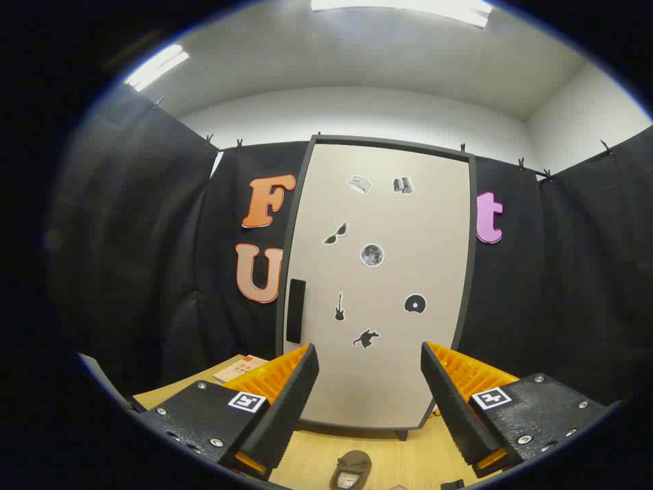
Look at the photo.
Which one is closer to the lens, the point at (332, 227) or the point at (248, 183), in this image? the point at (332, 227)
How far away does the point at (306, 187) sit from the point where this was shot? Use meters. about 0.450 meters
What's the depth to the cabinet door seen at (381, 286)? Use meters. about 0.393 meters
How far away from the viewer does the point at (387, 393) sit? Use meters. about 0.359 meters
